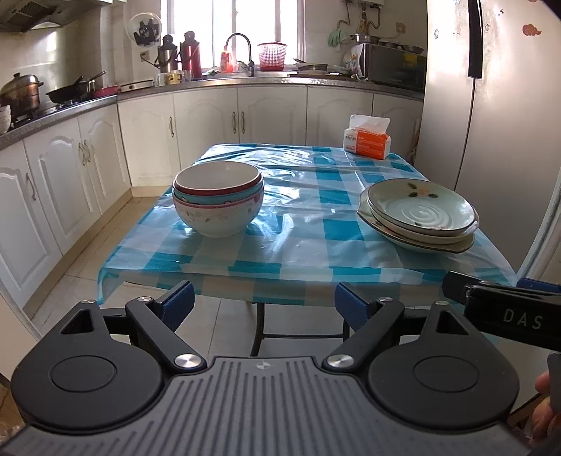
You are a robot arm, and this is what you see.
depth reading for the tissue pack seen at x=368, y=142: 0.66 meters.
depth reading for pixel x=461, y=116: 0.70 meters.
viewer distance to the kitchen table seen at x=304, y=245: 0.32 meters.
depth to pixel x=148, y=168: 1.56 meters.
